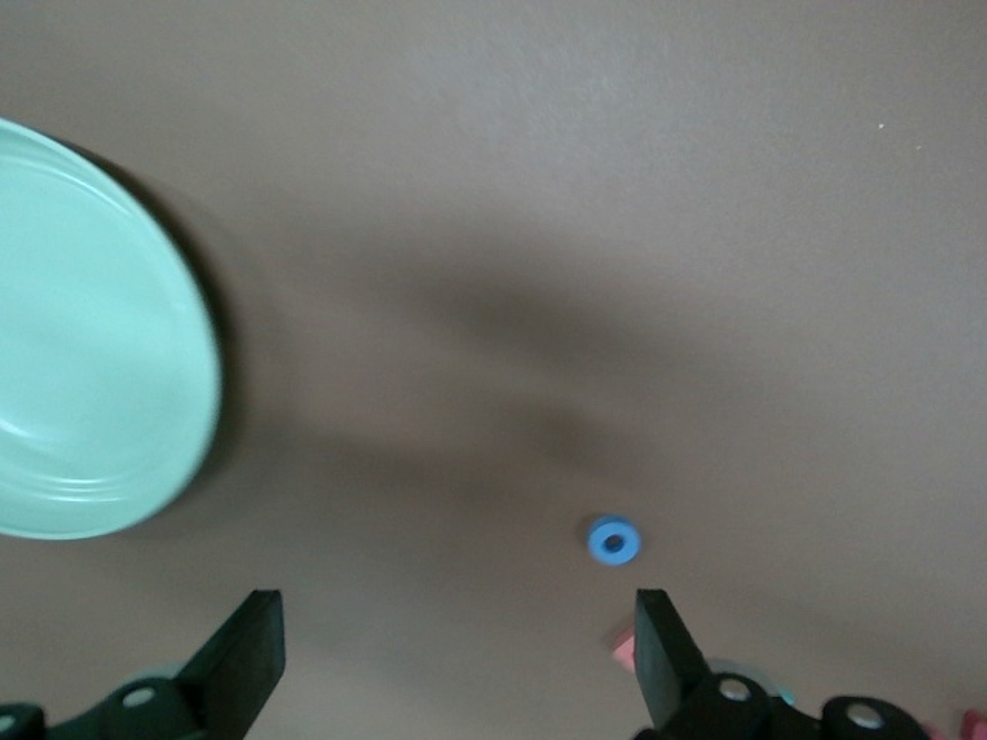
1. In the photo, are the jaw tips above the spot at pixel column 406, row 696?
yes
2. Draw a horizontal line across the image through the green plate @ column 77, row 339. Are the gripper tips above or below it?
below
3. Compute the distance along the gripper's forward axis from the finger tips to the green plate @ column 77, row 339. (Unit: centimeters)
13.3
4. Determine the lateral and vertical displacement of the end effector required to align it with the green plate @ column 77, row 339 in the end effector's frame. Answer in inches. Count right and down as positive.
(-7.7, -2.7)
